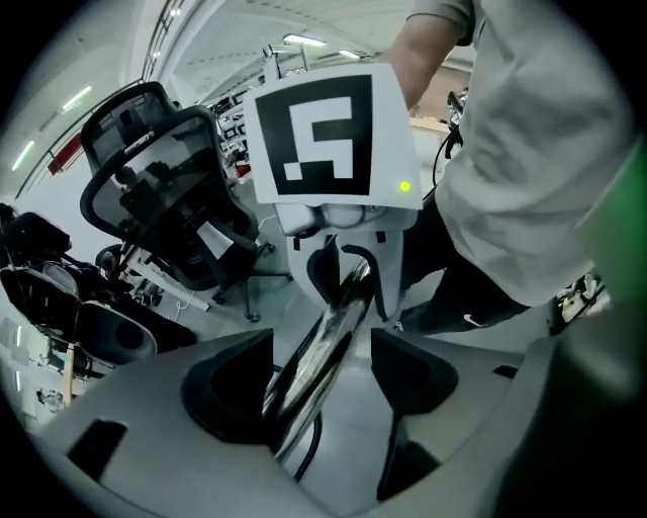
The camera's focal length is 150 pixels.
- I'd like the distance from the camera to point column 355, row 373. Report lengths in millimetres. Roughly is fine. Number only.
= 718
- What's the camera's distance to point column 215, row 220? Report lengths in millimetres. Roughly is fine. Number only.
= 535
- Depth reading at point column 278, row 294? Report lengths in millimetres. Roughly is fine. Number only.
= 1026
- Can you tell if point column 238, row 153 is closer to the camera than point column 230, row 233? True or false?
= False
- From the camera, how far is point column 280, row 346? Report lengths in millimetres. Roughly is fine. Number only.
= 842
